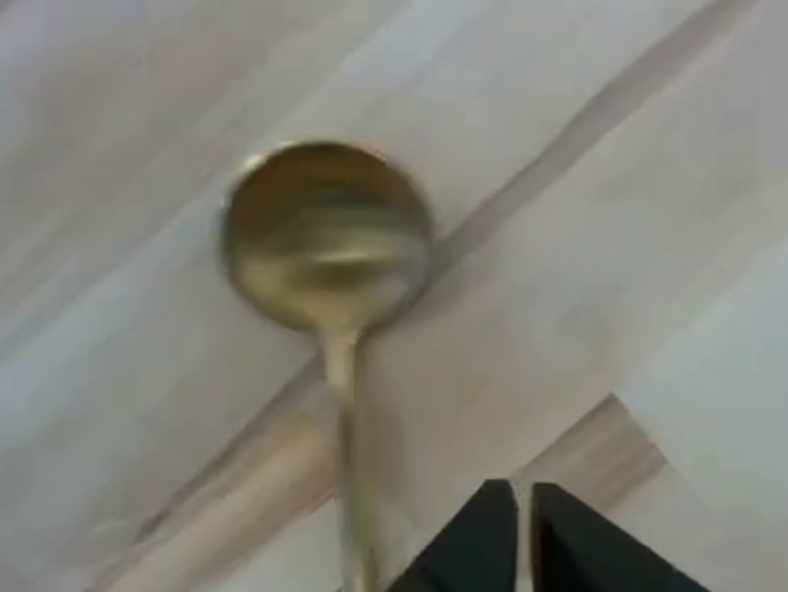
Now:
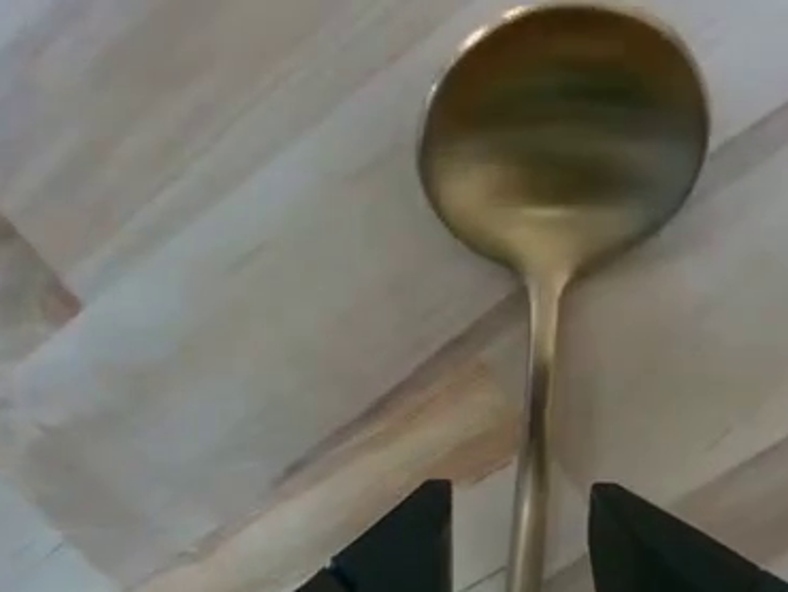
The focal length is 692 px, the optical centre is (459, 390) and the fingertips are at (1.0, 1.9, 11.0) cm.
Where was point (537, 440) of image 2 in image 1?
[354, 472]
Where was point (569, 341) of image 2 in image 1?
[367, 387]
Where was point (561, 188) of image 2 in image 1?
[337, 269]
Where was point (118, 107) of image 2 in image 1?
out of view
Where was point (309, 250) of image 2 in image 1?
[146, 337]
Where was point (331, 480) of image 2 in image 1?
[188, 527]
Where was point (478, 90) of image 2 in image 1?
[259, 204]
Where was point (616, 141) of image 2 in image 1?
[367, 233]
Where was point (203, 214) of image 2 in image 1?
[57, 317]
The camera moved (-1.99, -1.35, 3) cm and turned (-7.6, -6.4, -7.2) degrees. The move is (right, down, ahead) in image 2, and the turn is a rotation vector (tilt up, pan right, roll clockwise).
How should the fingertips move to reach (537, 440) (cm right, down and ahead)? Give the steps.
Match in image 1: (354, 472)
Lens distortion: small
Without the rotation = (354, 472) rotated by (7.6, 6.4, 7.2) degrees = (429, 371)
Parallax in x = 429 - 537 = -108 px
Pixels from centre = 429 - 459 = -30 px
Depth = (focal length * move right - pixels from centre * move ahead) / parallax = (692 * (-1.99) - (-30) * 3) / (-108) = (-1377.08 - (-90)) / (-108) = -1287.08 / (-108) = 11.9 cm
Right of the camera = (x - centre x) * depth / focal length = (537 - 459) * 11.9 / 692 = 1.3 cm
Down from the camera = (y - centre y) * depth / focal length = (440 - 390) * 11.9 / 692 = 0.9 cm
Offset = (right, down, depth) - fingertips = (1.3, 0.9, 11.9) - (1.0, 1.9, 11.0) = (0.3, -1.0, 0.9) cm
Would closing now pinch that exact spot? maybe
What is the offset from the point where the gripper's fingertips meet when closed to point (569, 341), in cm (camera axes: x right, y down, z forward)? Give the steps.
Match in image 1: (367, 387)
Lens distortion: small
Without the rotation = (367, 387) rotated by (7.6, 6.4, 7.2) degrees = (451, 288)
Parallax in x = 451 - 569 = -118 px
Pixels from centre = 451 - 459 = -8 px
Depth = (focal length * move right - pixels from centre * move ahead) / parallax = (692 * (-1.99) - (-8) * 3) / (-118) = (-1377.08 - (-24)) / (-118) = -1353.08 / (-118) = 11.5 cm
Right of the camera = (x - centre x) * depth / focal length = (569 - 459) * 11.5 / 692 = 1.8 cm
Down from the camera = (y - centre y) * depth / focal length = (341 - 390) * 11.5 / 692 = -0.8 cm
Offset = (right, down, depth) - fingertips = (1.8, -0.8, 11.5) - (1.0, 1.9, 11.0) = (0.8, -2.7, 0.5) cm
Would closing now pinch that exact spot? no
